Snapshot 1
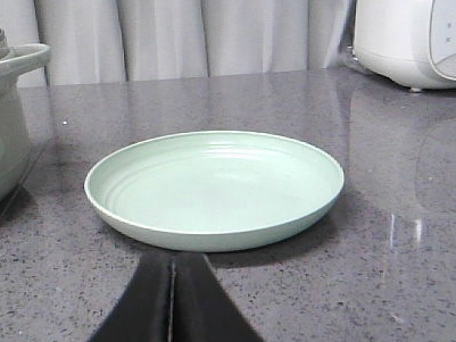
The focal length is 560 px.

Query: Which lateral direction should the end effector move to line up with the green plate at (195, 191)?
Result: right
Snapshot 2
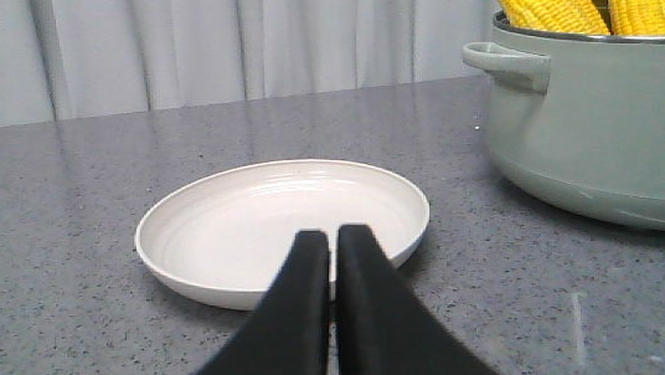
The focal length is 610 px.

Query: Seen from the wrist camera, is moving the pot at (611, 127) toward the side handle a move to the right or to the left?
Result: left
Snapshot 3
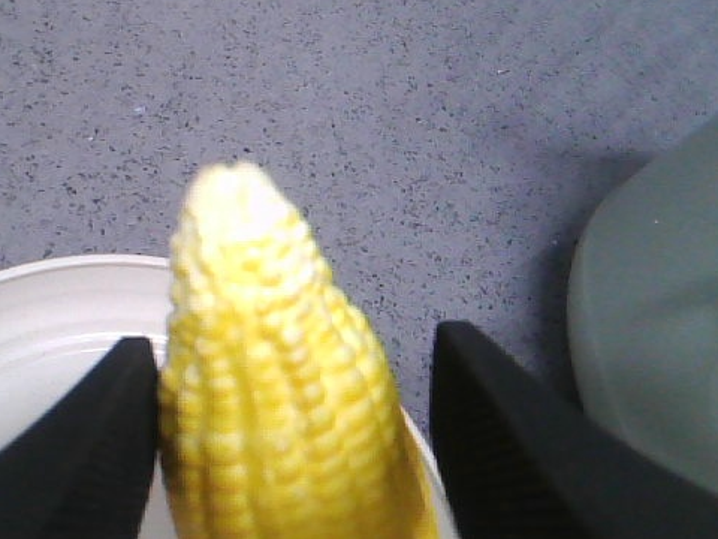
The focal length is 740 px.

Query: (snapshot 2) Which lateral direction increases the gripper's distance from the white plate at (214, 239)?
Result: right
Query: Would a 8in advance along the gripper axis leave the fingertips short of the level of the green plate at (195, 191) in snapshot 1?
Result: yes
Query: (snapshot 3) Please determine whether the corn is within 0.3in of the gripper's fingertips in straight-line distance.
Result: no
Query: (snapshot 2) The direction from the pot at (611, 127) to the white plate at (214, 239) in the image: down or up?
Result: down
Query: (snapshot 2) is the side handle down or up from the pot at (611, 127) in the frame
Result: up
